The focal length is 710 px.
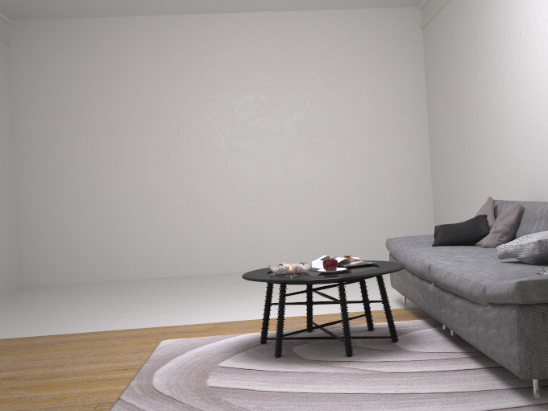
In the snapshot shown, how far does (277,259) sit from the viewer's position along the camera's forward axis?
893 centimetres

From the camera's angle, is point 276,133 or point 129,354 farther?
point 276,133

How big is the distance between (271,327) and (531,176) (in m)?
2.39

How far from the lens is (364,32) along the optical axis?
8916mm

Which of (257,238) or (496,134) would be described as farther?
(257,238)

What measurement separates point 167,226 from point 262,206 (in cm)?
118

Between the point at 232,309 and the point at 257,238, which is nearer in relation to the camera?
the point at 232,309

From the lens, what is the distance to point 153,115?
890 centimetres

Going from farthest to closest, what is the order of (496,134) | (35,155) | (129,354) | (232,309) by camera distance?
(35,155), (496,134), (232,309), (129,354)

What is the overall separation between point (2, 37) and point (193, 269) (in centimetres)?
352

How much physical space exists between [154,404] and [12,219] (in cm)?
611

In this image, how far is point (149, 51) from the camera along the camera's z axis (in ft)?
29.2

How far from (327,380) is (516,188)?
3.25 metres

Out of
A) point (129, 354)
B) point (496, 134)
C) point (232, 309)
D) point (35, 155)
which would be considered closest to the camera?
point (129, 354)

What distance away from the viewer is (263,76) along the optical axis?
890 centimetres

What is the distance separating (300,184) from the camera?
892 centimetres

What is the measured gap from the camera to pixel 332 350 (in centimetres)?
396

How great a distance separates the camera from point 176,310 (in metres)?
6.05

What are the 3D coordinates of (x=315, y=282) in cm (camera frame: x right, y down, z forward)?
(22, 41, 384)

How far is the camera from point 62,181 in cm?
890

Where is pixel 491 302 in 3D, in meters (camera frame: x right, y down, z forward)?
(0.95, 0.42, 3.05)

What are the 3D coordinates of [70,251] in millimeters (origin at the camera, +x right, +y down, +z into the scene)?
(-2445, 548, 8904)

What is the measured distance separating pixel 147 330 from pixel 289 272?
1.48m
